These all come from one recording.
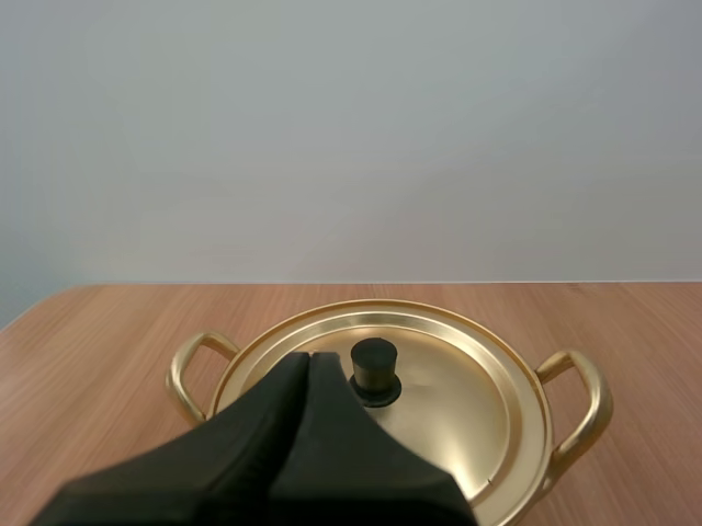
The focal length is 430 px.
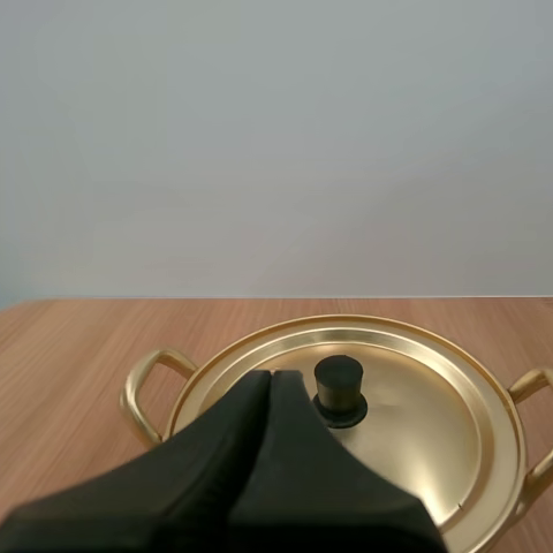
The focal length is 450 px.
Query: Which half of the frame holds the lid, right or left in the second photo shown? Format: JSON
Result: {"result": "right"}
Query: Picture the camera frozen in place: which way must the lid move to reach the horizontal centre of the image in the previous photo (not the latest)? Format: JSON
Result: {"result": "left"}
